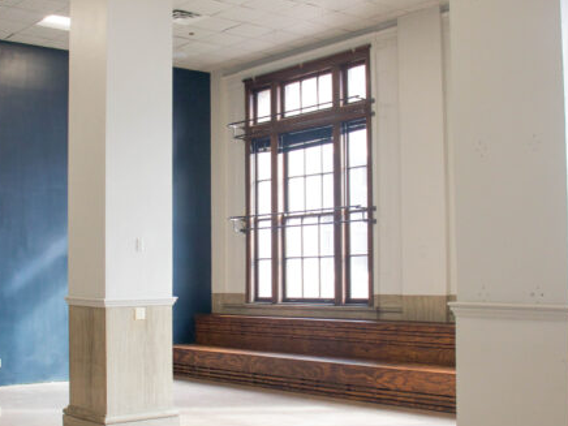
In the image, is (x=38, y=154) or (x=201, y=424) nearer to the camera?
(x=201, y=424)

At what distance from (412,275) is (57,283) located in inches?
169

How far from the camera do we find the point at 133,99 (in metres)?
6.53

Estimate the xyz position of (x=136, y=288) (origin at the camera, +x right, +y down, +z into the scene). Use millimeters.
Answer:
(-1156, 591, 6448)

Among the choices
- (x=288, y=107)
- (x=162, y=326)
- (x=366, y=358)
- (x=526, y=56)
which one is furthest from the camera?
(x=288, y=107)

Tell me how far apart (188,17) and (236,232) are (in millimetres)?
3211

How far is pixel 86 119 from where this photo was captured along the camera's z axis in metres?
6.58

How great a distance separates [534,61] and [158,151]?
364cm

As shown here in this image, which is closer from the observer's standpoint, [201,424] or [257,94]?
[201,424]

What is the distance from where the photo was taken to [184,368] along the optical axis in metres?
10.6

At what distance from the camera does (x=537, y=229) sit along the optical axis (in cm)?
365

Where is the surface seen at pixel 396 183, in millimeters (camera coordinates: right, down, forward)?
(1255, -333, 9355)

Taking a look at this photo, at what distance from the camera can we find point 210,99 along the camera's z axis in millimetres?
11739

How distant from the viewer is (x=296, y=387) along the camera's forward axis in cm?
909

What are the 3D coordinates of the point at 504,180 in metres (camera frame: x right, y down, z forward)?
(0.98, -0.14, 3.76)

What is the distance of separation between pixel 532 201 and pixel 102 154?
12.1 ft

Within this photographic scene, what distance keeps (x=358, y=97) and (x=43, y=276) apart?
14.4 feet

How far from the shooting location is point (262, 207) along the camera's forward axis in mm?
11064

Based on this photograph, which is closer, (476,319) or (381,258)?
(476,319)

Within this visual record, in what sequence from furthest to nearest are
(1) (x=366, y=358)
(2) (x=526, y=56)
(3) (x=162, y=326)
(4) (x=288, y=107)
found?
(4) (x=288, y=107) → (1) (x=366, y=358) → (3) (x=162, y=326) → (2) (x=526, y=56)

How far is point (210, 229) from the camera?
11583mm

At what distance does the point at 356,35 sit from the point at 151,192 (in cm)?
418

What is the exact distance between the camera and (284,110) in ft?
35.4
